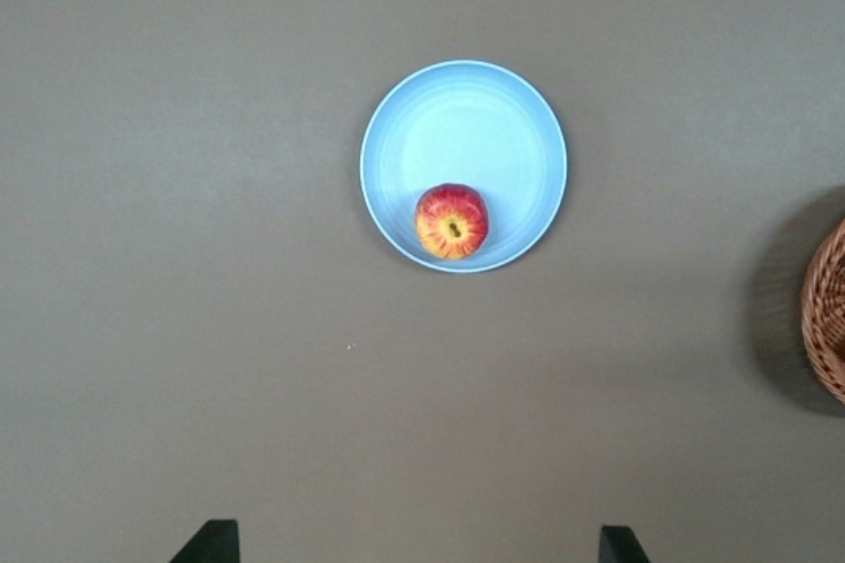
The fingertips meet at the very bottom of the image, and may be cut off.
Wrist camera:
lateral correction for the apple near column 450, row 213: 0.3 cm to the right.
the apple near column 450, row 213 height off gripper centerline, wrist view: 13.4 cm up.
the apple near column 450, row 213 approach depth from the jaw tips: 40.4 cm.
